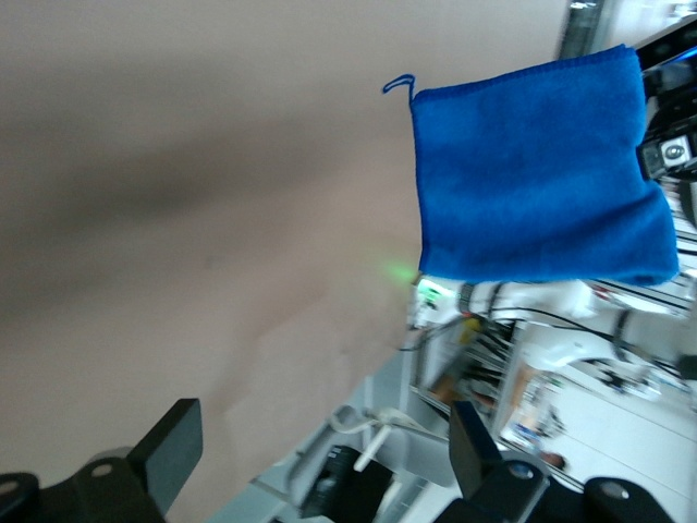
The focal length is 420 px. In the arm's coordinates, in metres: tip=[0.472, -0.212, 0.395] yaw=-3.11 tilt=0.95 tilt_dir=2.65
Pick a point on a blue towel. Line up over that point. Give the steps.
Blue towel: pixel (534, 190)
Where the gripper would land: (6, 205)
Error right in the picture ≈ 0.236 m
Error up in the picture ≈ 0.029 m
Picture right, in the arm's axes = (cos(yaw), sin(yaw)) = (cos(-3.11), sin(-3.11)) = (-1.000, -0.032)
Picture up, in the arm's axes = (-sin(yaw), cos(yaw)) = (0.032, -1.000)
Move = error right × picture right + error up × picture up = 0.236 × (-1.000, -0.032) + 0.029 × (0.032, -1.000) = (-0.235, -0.037) m
New position = tip + move = (0.472, -0.212) + (-0.235, -0.037) = (0.237, -0.249) m
Length of the move = √((-0.235)² + (-0.037)²) = 0.238 m
Lined up before moving (within 0.02 m)? 0.238 ≥ 0.02, so no
